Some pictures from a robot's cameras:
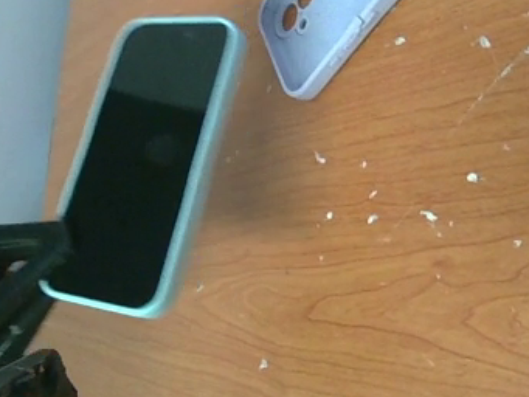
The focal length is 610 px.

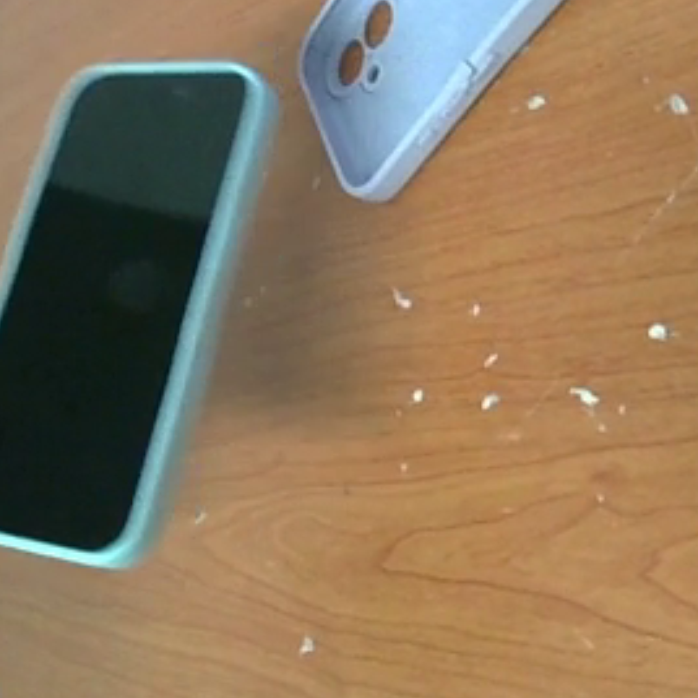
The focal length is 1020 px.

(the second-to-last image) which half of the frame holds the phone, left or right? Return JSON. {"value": "left"}
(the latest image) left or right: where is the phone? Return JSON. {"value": "left"}
